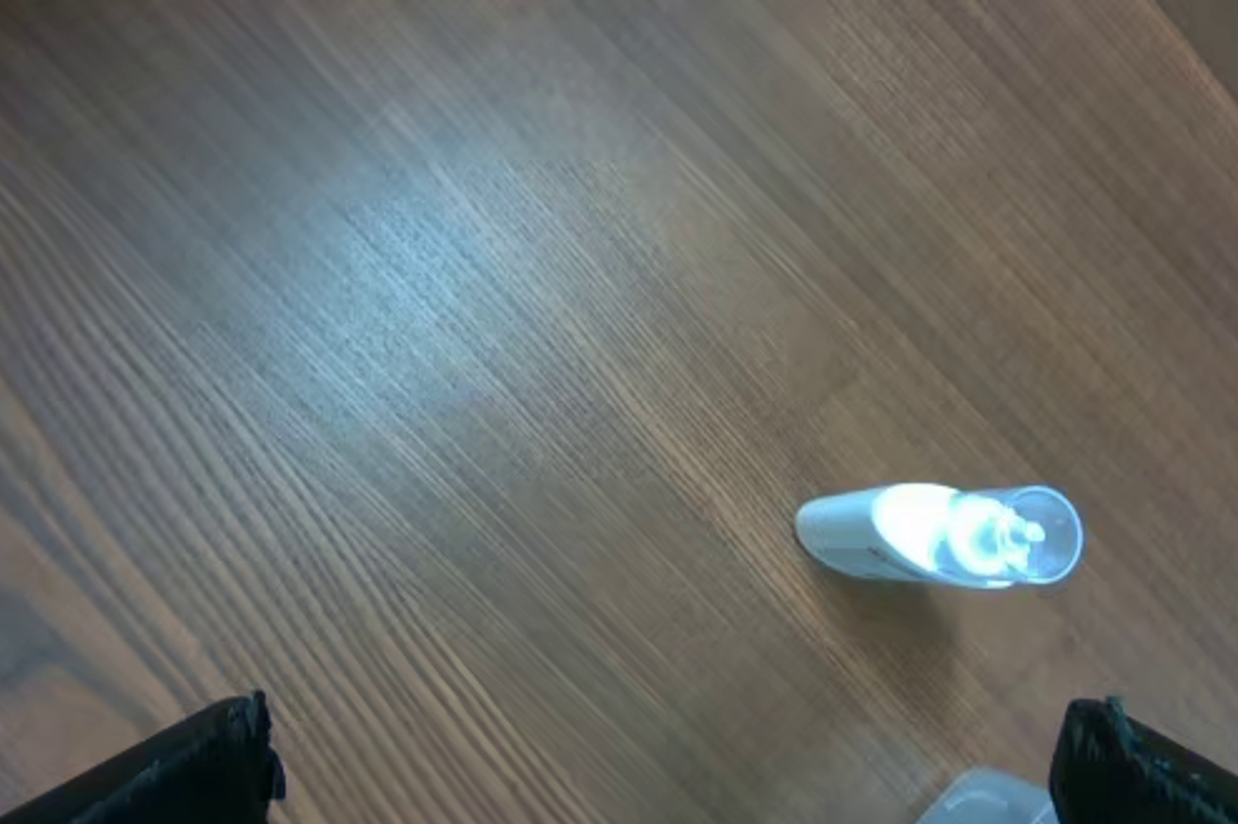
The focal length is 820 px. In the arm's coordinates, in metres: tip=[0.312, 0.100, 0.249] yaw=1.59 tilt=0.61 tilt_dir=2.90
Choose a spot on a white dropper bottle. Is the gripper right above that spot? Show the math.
White dropper bottle: at (913, 529)
Spot straight below the gripper: (556, 608)
Error right in the picture ≈ 0.118 m
Error up in the picture ≈ 0.032 m
Picture right, in the arm's axes = (cos(yaw), sin(yaw)) = (cos(1.59), sin(1.59)) = (-0.019, 1.000)
Picture up, in the arm's axes = (-sin(yaw), cos(yaw)) = (-1.000, -0.019)
Move = error right × picture right + error up × picture up = 0.118 × (-0.019, 1.000) + 0.032 × (-1.000, -0.019) = (-0.034, 0.117) m
Goal = tip + move = (0.312, 0.100) + (-0.034, 0.117) = (0.278, 0.217) m
Distance to move = √((-0.034)² + 0.117²) = 0.122 m
Lined up (within 0.02 m)? 0.122 ≥ 0.02, so no
